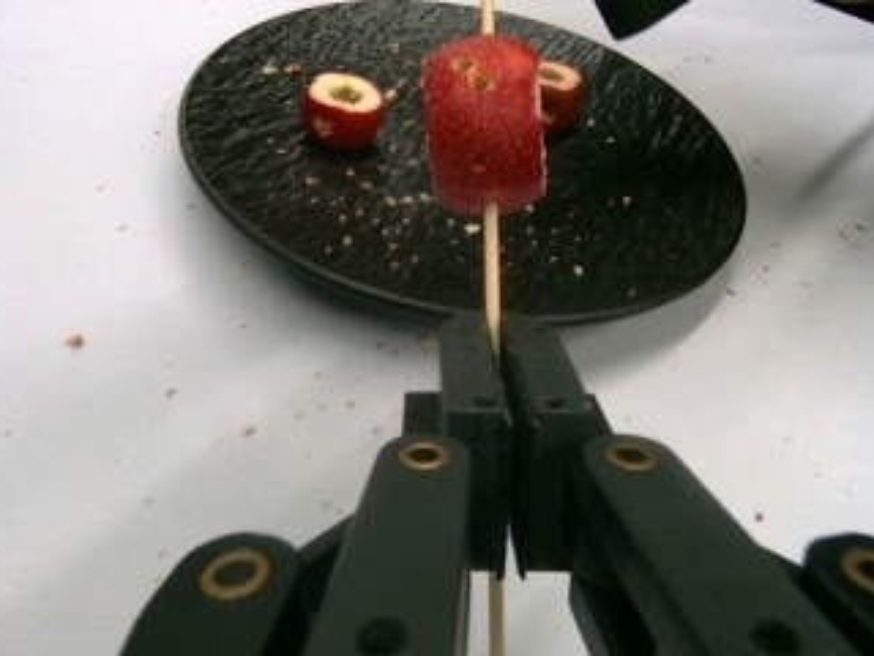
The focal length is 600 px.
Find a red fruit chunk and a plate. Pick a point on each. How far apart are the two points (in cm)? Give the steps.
Red fruit chunk: pixel (482, 86), depth ≈ 9.5 cm
Plate: pixel (626, 239), depth ≈ 20.3 cm
Gap in the image plane ≈ 5.9 cm
Depth gap = 20.3 - 9.5 = 10.8 cm
Straight-line distance = √(gap in the image plane² + depth gap²) = √(5.9² + 10.8²) = 12.3 cm
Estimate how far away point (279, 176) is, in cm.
19.7
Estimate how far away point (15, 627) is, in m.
0.12
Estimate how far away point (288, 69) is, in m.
0.24
